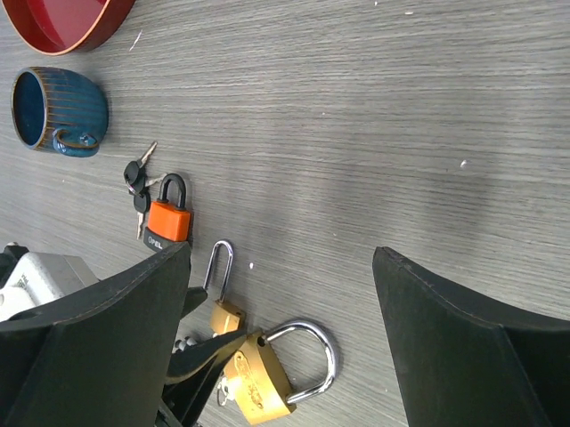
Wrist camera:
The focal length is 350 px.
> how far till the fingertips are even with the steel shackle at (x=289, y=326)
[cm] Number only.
2.2
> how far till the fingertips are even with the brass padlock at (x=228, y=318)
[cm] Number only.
3.8
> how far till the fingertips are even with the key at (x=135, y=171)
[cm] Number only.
16.8
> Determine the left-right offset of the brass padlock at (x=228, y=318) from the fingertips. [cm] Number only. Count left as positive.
+4.6
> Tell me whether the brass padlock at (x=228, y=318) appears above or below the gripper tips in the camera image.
below
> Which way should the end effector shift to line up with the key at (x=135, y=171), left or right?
left
